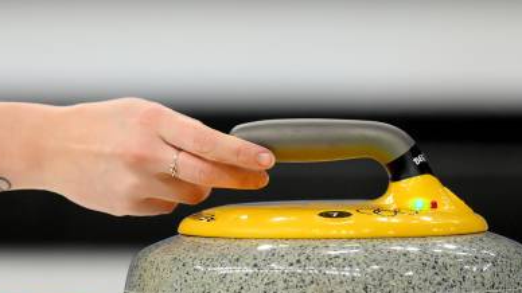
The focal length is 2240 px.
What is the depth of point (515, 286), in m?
1.53
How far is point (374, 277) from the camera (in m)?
1.49
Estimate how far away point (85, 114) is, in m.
1.68
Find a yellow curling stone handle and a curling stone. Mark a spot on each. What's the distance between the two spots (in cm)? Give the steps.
Yellow curling stone handle: pixel (343, 218), depth: about 152.7 cm
Curling stone: pixel (337, 289), depth: about 148.3 cm
Offset across the image: about 4.9 cm
Depth offset = 152.7 - 148.3 = 4.4 cm
Total distance = sqrt(offset across the image^2 + depth offset^2) = sqrt(4.9^2 + 4.4^2) = 6.6 cm
